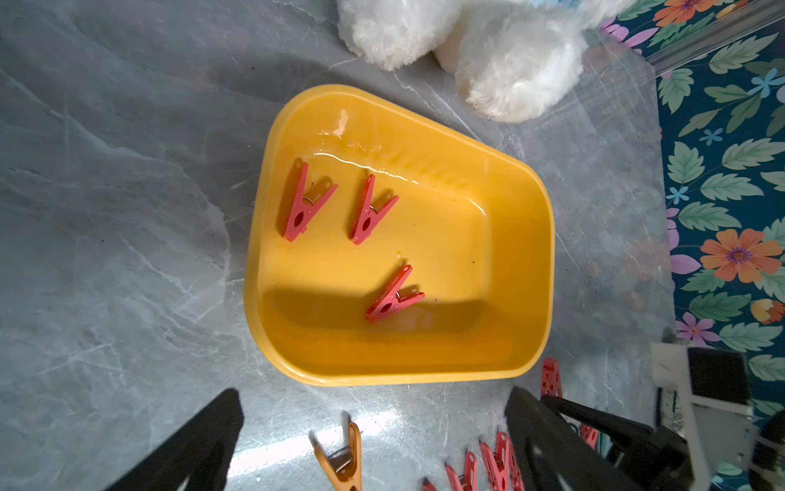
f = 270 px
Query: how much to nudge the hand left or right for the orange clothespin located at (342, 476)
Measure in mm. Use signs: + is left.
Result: 29
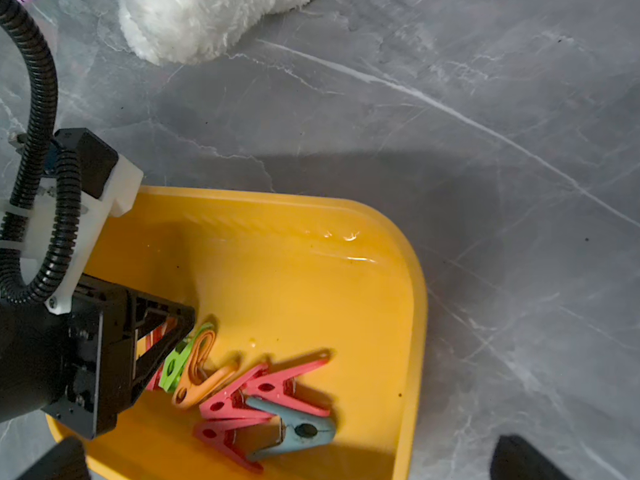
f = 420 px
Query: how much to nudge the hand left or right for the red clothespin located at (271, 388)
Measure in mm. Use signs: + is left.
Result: 4
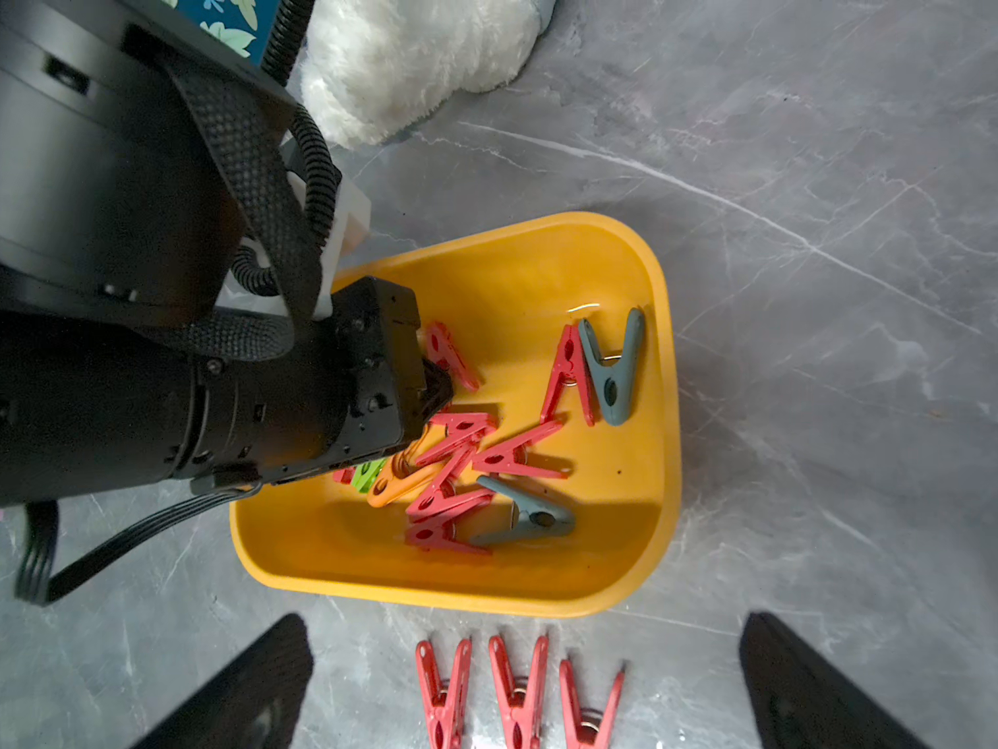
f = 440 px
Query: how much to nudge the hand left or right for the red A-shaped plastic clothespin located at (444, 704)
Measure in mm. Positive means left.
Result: 35
